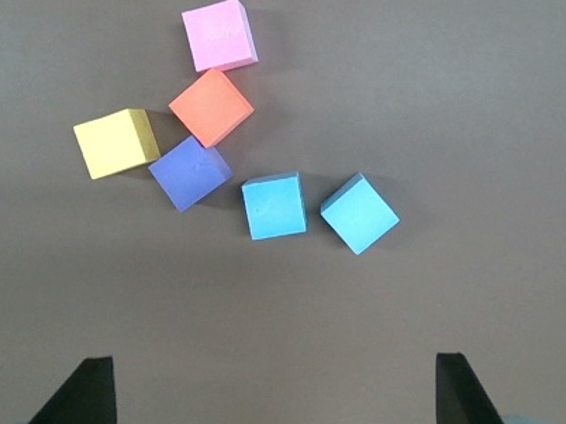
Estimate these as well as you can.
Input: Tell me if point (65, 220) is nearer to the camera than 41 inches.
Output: Yes
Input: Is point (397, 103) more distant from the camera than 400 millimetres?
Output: Yes
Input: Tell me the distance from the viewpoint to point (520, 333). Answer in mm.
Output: Approx. 646 millimetres
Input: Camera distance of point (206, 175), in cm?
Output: Approx. 58.2 centimetres
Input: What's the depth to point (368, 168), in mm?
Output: Approx. 624 millimetres
